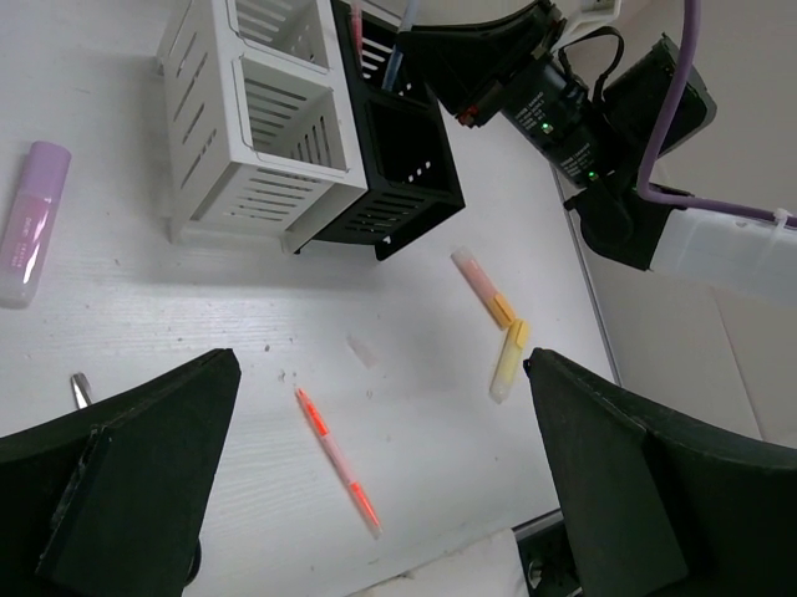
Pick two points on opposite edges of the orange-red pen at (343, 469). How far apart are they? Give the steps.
True size ≈ 14.6 cm
Edges: (297, 388), (380, 534)
Apparent size = √((380 − 297)² + (534 − 388)²) = 168 px
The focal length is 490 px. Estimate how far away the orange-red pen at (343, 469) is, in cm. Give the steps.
Depth = focal length × true size ÷ apparent size = 490 × 14.6 ÷ 168 = 42.6 cm
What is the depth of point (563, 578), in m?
0.534
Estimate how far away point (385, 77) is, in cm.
46.5
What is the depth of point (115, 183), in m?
0.380
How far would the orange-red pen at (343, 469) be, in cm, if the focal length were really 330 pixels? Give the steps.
Depth = focal length × true size ÷ apparent size = 330 × 14.6 ÷ 168 = 28.7 cm
